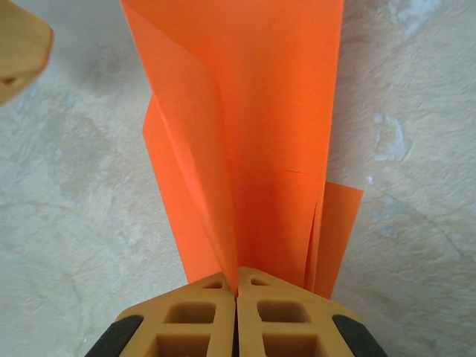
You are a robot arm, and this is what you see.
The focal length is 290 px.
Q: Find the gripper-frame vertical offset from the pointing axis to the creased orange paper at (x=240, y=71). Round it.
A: up 0.06 m
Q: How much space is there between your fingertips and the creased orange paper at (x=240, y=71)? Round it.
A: approximately 0.07 m
